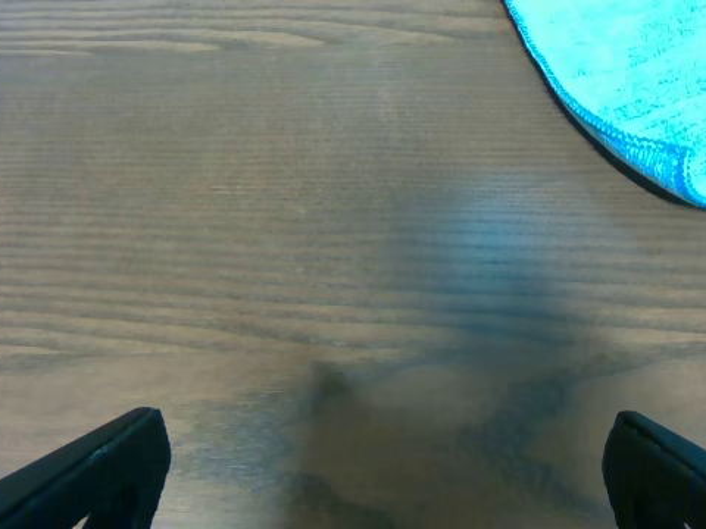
Query: Right or left: which way to slide the gripper toward the blue terry cloth @ 699,83?
Result: My answer: right.
Query: Up-down offset from the TCP line to the blue terry cloth @ 699,83, per the wrist camera?
Result: I'd say 0.051 meters up.
Query: How far from the camera would you say the blue terry cloth @ 699,83 is?
Result: I'd say 0.229 meters.
